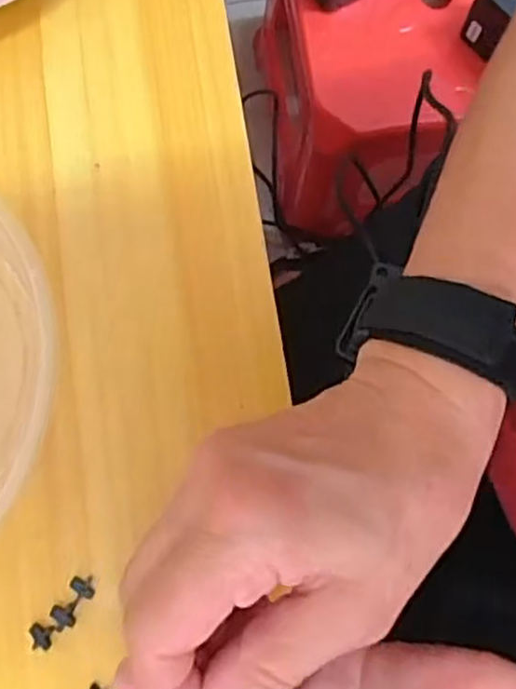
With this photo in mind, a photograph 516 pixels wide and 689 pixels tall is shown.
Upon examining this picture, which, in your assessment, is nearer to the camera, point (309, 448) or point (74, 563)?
point (309, 448)

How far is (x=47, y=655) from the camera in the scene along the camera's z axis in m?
0.30

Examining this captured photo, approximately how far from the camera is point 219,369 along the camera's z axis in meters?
0.32

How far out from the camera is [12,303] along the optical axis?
0.32 m

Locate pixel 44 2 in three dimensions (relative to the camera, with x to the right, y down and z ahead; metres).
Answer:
(-0.110, -0.175, 0.329)

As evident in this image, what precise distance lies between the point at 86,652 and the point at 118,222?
17.8 centimetres

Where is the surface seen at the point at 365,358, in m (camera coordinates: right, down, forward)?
(0.037, 0.004, 0.250)

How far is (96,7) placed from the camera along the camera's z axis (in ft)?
1.07

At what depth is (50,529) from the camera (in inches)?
12.13

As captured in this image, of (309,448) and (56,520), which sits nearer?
(309,448)

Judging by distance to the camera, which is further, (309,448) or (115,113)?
(115,113)

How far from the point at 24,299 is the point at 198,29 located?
161 millimetres

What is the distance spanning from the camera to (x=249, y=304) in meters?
0.32

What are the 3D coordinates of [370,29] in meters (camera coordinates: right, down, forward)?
(0.099, -0.274, 0.571)

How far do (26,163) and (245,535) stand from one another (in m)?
0.22

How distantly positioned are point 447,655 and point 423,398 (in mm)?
84

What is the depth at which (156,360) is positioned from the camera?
31.6cm

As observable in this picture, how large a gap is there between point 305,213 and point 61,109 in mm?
449

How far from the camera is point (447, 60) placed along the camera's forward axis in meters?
0.56

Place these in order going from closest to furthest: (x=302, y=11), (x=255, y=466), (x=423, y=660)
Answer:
(x=255, y=466) → (x=423, y=660) → (x=302, y=11)

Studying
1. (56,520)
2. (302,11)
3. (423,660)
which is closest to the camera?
(423,660)

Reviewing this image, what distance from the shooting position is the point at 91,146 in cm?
32.5

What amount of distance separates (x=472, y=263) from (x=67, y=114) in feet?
0.68
